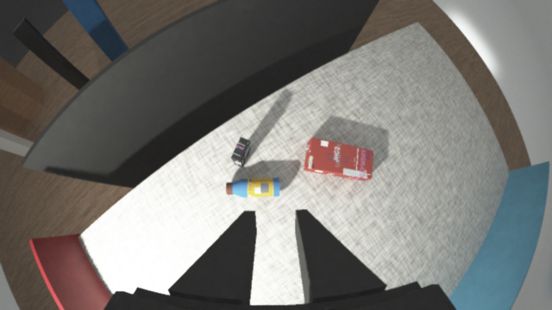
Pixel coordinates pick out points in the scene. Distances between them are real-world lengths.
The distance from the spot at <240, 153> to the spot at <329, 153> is 211 millimeters.
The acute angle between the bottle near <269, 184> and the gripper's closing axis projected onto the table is 1°.
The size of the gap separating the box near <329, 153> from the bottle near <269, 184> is 70 millimeters.
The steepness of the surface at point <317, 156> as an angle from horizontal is 0°.
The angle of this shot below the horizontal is 77°.
